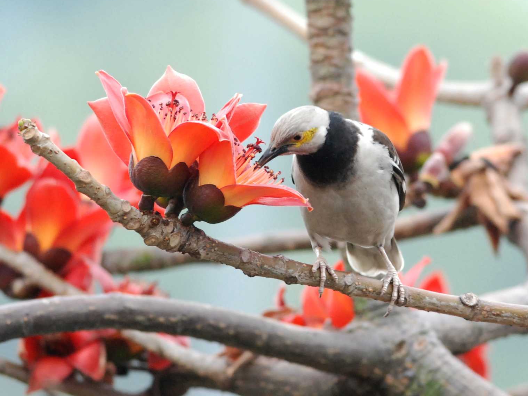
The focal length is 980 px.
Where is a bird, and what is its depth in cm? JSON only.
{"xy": [346, 190], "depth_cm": 85.5}
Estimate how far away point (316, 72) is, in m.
0.97
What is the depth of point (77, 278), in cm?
91.5
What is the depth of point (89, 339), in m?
0.90
